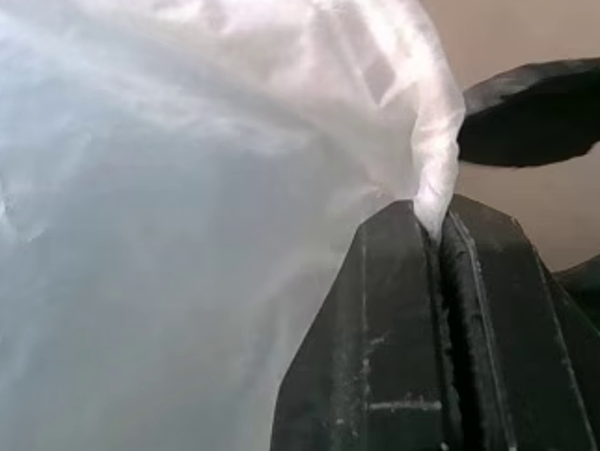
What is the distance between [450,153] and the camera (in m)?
0.101

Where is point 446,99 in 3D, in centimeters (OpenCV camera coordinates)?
(2.2, -1.9, 10.8)

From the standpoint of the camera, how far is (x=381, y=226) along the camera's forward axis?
0.084 m

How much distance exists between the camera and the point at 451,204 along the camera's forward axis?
89mm

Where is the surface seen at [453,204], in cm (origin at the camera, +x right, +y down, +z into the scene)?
(1.9, -0.3, 8.9)

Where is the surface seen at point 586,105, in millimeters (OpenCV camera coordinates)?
(69, -29, 174)

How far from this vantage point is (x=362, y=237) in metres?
0.082

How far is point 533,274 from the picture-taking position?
0.071m

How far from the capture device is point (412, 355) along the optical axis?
6.4 cm

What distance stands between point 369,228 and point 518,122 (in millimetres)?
94

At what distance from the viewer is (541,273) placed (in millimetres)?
71

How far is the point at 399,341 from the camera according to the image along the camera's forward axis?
0.065 m

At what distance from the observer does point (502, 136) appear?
0.164 meters
